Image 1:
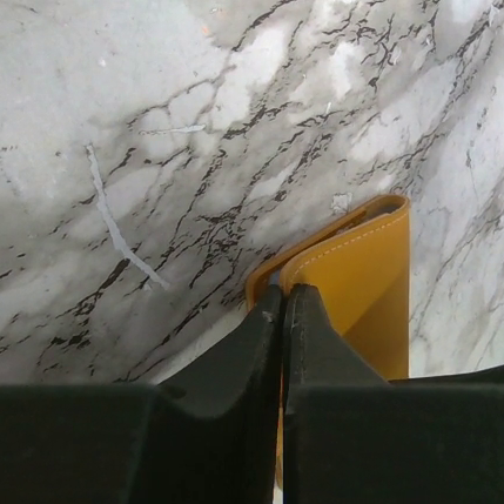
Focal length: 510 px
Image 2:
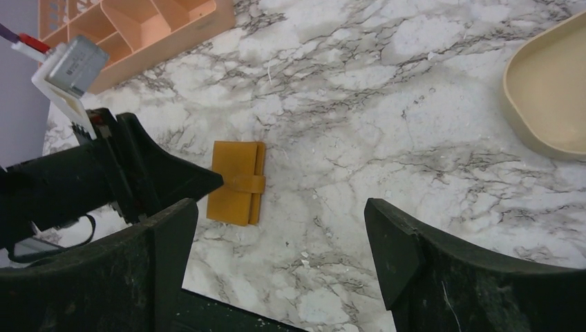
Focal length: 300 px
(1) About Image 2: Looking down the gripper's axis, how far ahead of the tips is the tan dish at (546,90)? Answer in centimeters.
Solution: approx. 13.5cm
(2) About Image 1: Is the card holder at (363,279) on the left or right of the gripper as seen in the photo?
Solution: right
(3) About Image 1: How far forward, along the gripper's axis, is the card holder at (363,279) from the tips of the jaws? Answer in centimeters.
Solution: approx. 1.8cm
